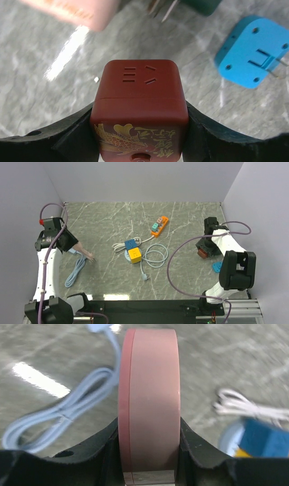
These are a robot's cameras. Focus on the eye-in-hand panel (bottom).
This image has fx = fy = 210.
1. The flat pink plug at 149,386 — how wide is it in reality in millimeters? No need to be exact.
roughly 28 mm
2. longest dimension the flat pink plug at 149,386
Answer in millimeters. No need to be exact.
roughly 85 mm
